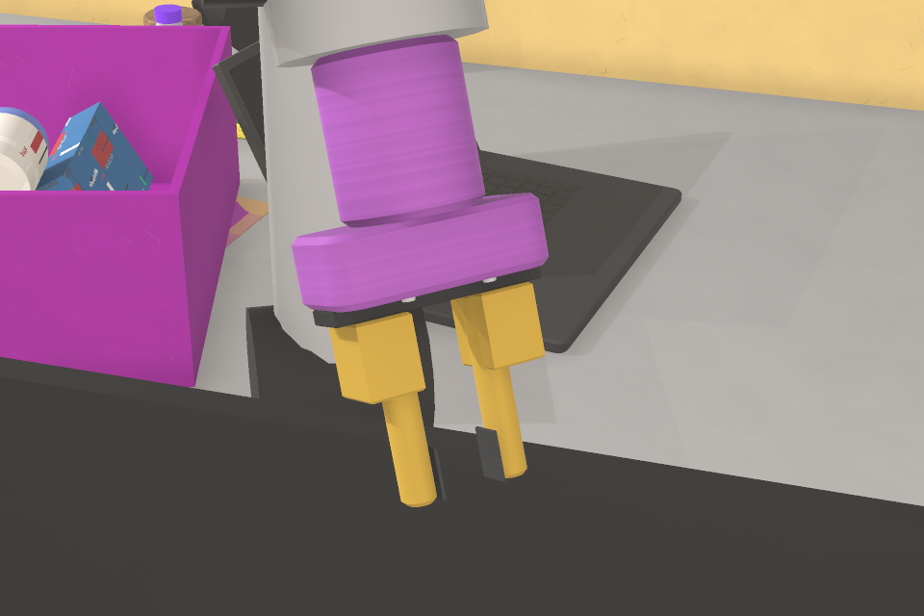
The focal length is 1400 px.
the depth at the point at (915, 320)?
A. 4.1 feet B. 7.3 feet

A

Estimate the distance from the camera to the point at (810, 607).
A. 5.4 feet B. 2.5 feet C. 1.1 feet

B

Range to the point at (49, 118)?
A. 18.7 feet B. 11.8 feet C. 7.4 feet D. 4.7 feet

D

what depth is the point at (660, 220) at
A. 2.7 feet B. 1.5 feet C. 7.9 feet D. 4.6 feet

D

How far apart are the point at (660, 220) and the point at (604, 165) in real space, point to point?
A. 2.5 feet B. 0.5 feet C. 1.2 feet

B

